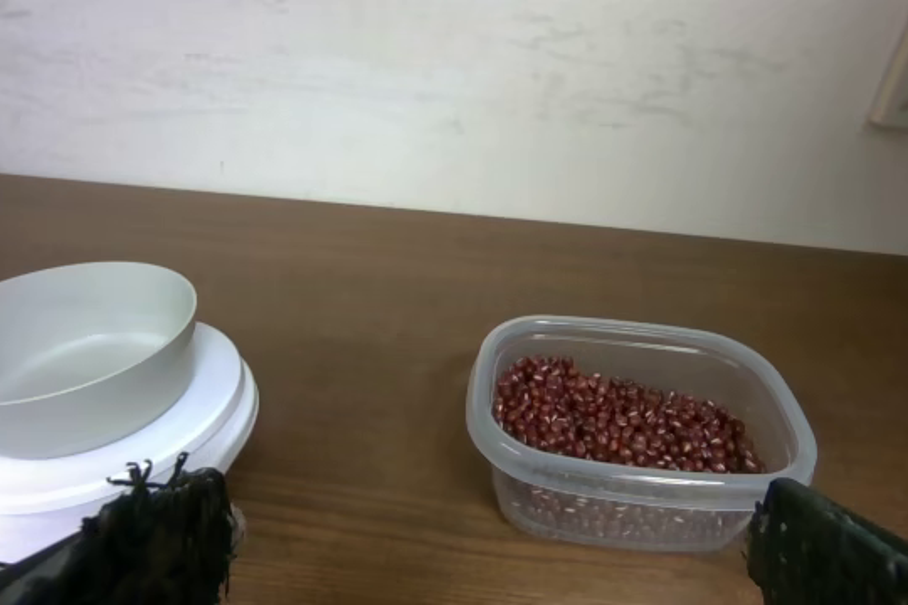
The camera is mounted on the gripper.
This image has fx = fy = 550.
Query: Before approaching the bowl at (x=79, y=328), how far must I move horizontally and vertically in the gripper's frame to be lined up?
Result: left 0.244 m; down 0.073 m
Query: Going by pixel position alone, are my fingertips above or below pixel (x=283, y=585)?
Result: above
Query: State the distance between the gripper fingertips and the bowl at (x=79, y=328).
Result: 0.327 m
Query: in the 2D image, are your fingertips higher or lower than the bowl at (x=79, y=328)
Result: lower
